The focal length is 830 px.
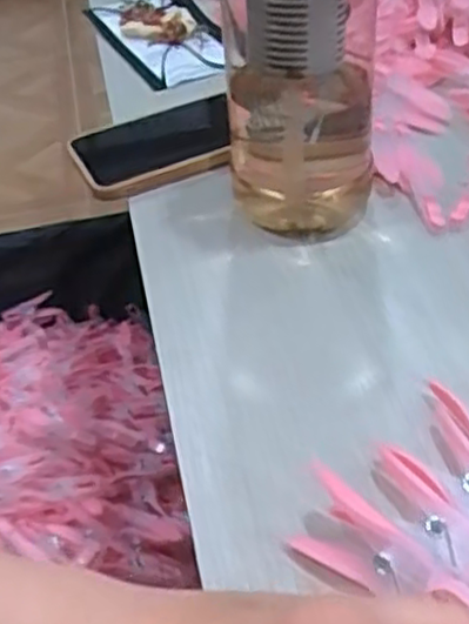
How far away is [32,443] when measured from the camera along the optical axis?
0.803 metres

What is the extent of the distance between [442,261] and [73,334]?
27.45 inches

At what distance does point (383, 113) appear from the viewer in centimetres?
53.9

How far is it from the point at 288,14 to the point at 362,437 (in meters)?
0.204

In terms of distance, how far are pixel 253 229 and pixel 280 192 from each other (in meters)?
0.033

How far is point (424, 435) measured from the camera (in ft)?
1.236

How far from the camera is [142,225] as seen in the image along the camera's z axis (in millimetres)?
506

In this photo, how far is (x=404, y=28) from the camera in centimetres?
60.2

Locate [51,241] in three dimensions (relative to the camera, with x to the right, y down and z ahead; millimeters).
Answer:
(-238, -92, 1069)

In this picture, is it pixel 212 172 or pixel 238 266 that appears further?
pixel 212 172

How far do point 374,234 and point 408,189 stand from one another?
0.043 metres

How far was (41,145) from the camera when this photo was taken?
184.4cm

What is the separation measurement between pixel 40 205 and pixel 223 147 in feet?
4.364

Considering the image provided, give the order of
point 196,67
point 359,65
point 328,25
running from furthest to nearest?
1. point 196,67
2. point 359,65
3. point 328,25

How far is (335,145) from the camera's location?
486mm

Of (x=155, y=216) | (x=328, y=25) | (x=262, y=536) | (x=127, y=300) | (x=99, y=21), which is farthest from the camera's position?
(x=127, y=300)

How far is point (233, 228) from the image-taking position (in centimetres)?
49.0

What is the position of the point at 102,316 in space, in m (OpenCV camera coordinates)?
(-0.180, 0.006, 1.135)

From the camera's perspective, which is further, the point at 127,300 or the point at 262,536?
the point at 127,300

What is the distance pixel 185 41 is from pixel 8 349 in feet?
1.720

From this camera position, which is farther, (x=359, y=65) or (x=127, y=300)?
(x=127, y=300)

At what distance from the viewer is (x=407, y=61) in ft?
1.889

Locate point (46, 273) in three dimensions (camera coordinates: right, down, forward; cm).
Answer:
(-25.4, -5.2, 111.3)
